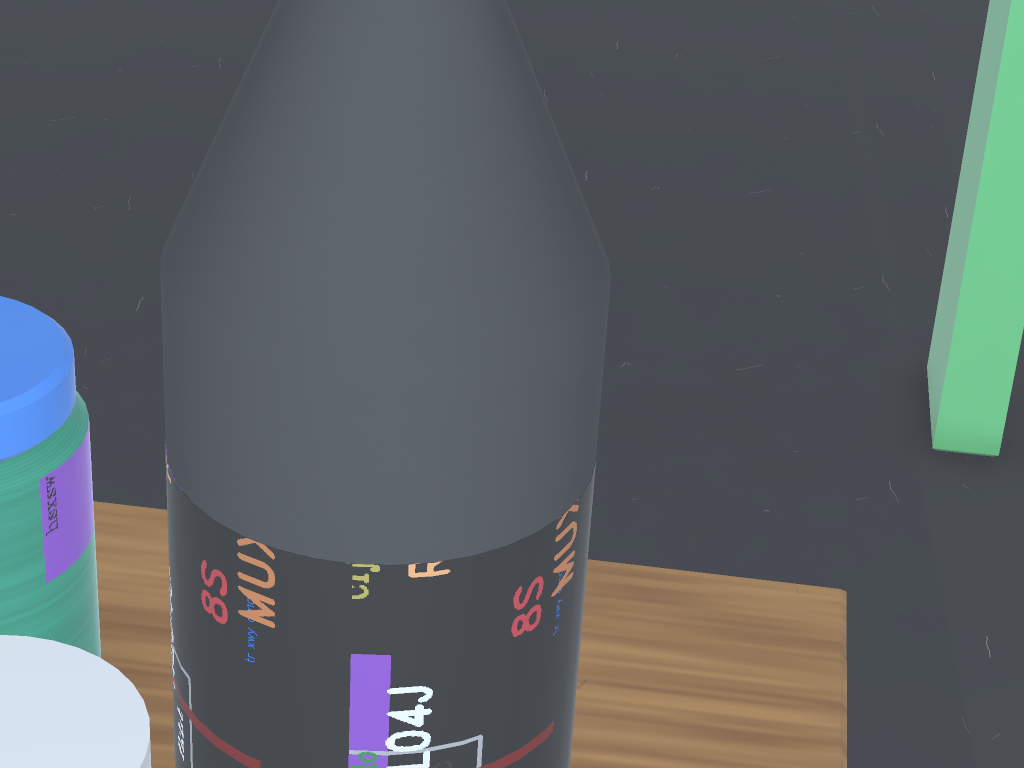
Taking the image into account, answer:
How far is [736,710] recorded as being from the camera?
22.53 inches

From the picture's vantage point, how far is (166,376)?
0.37 meters

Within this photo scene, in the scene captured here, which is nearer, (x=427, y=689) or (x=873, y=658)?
(x=427, y=689)

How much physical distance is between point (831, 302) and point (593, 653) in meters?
1.52

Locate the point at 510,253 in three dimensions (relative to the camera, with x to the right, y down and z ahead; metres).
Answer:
(0.000, -0.020, 0.347)

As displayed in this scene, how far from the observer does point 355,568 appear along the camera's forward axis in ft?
1.18

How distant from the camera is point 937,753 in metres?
1.52

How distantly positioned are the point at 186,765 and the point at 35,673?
210 mm

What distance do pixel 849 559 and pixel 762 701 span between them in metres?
1.15

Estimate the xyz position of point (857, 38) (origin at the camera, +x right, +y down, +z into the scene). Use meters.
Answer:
(0.416, -0.416, 2.668)

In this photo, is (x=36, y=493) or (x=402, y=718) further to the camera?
(x=36, y=493)

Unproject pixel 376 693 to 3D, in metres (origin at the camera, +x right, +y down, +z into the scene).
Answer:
(-0.023, 0.052, 0.374)

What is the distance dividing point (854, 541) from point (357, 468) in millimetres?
1418

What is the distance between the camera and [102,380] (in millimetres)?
1884

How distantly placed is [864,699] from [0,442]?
1155mm

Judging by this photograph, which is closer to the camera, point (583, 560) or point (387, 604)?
point (387, 604)

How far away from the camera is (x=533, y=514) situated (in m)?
0.37

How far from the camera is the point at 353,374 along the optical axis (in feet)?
1.12

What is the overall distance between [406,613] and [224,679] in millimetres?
40

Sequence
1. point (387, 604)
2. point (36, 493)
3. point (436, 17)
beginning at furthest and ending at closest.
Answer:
point (36, 493) > point (387, 604) > point (436, 17)

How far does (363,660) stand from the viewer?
37.0 cm

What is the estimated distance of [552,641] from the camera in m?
0.39

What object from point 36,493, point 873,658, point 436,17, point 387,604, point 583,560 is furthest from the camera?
point 873,658
